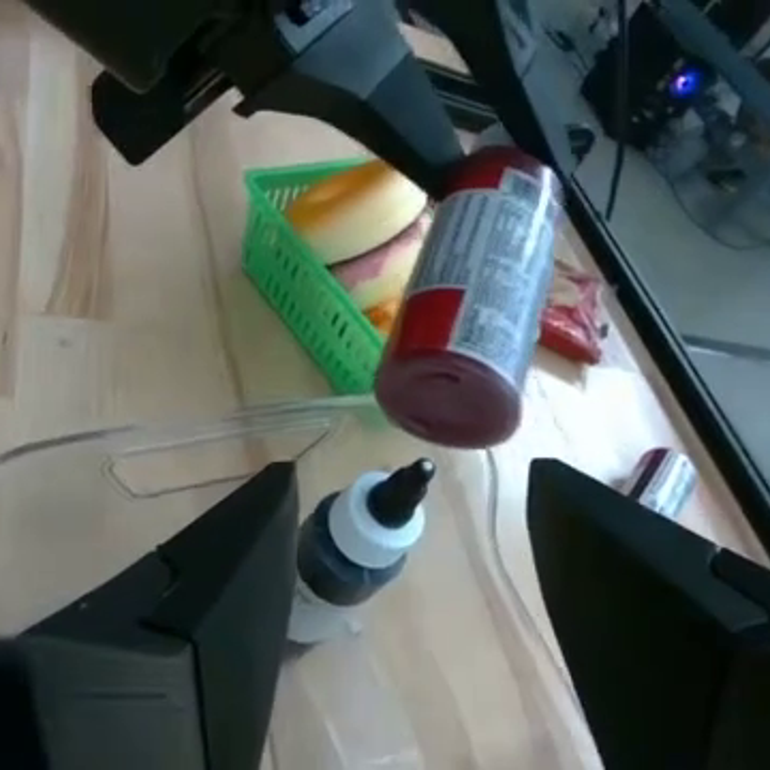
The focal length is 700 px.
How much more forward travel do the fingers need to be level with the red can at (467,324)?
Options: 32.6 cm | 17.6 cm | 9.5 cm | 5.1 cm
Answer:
5.1 cm
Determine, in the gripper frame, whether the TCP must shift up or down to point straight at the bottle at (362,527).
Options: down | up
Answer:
down
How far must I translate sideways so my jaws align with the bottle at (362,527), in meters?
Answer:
Left by 0.011 m
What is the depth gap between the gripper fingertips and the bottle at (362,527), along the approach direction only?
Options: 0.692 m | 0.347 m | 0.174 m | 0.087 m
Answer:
0.087 m
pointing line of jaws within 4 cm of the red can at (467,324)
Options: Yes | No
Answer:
Yes
